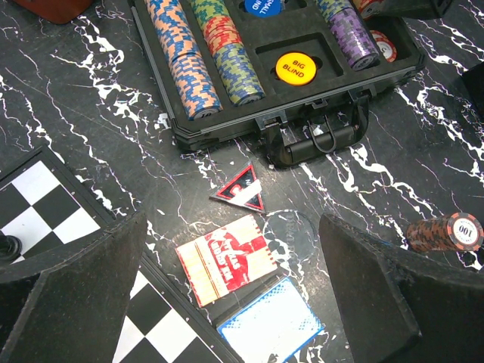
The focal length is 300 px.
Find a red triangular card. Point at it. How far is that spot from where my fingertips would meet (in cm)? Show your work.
Where the fingertips would meet: pixel (232, 220), depth ≈ 14.9 cm
Red triangular card: pixel (243, 190), depth ≈ 34.9 cm
Forward = object depth - fingertip depth = 34.9 - 14.9 = 20.0 cm
Right of the fingertips ≈ 1.0 cm
Down from the fingertips ≈ -1.0 cm
Straight-line distance = √(forward² + right² + down²) = √(20.0² + 1.0² + (-1.0)²) = 20.0 cm
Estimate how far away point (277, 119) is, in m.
0.34
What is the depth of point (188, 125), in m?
0.32
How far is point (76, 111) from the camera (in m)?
0.36
